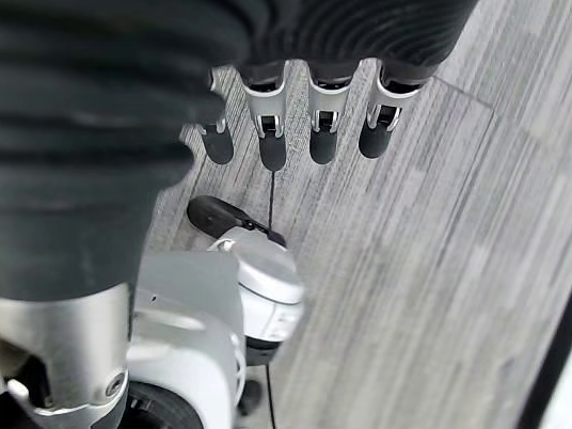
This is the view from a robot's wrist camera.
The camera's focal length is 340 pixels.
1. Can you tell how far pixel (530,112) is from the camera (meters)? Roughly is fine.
Looks like 0.76 meters.
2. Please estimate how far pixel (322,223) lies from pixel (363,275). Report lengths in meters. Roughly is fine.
They're about 0.14 meters apart.
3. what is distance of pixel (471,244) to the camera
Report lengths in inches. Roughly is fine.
About 29 inches.
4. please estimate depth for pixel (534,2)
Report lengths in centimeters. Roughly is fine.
Close to 75 centimeters.
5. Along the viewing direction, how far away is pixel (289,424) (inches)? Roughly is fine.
26 inches from the camera.
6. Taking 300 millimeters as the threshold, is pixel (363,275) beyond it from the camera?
Yes
